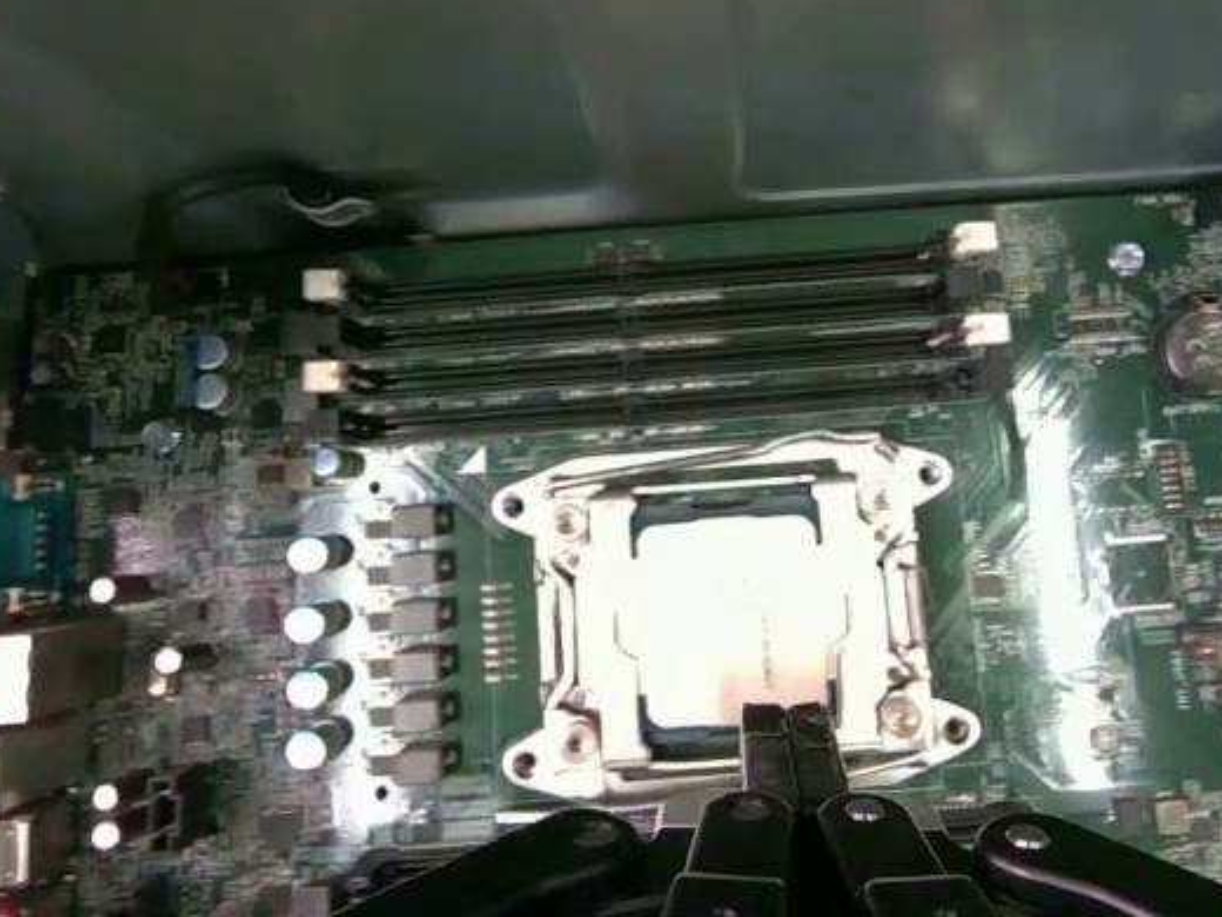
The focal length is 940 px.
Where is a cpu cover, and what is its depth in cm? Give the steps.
Position in the image: (567, 577)
Edge pixels: (539, 638), (922, 597)
Size in the image = sqrt((922 - 539)^2 + (638 - 597)^2) = 385 px
Real size: about 8.4 cm
Distance = focal length * real size / size in the image = 940 * 8.4 / 385 = 20.5 cm
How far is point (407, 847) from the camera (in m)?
0.199
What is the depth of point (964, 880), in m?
0.090
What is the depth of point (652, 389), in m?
0.214
